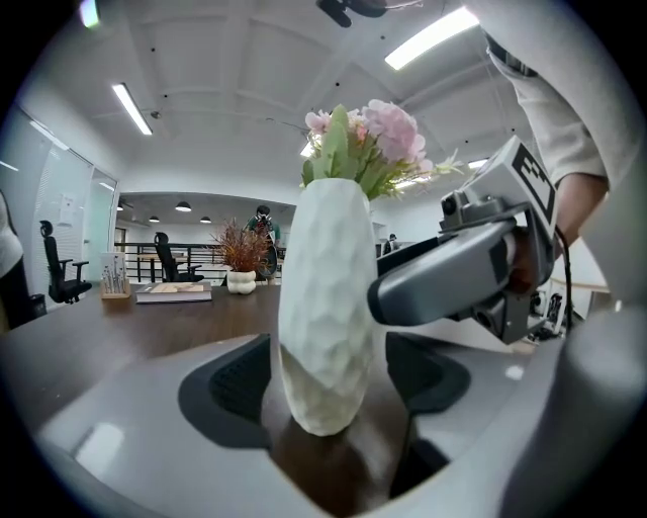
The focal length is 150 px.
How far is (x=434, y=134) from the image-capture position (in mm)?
2233

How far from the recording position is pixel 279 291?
0.595 meters

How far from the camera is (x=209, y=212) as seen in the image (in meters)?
4.301

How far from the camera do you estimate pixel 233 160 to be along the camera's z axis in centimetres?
292.5

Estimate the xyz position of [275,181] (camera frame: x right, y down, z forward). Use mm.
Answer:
(-1290, -1955, 3530)

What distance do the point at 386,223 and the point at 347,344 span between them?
19.622ft

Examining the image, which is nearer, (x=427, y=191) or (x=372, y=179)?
(x=372, y=179)

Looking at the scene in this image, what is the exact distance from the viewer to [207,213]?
4.273m

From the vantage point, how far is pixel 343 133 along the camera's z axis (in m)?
0.085

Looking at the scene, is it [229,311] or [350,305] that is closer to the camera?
[350,305]

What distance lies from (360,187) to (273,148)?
14.681 ft

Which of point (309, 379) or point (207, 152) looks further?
point (207, 152)

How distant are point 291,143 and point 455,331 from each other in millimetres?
4378

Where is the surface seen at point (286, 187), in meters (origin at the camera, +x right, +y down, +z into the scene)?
(-1.033, -1.846, 3.694)

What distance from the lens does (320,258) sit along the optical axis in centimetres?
8.3

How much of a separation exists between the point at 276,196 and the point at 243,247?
3.598 meters

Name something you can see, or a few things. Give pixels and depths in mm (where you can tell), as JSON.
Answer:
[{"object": "vase", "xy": [326, 304], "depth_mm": 79}, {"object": "flowers", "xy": [369, 136]}]

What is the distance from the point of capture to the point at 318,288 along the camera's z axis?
81mm
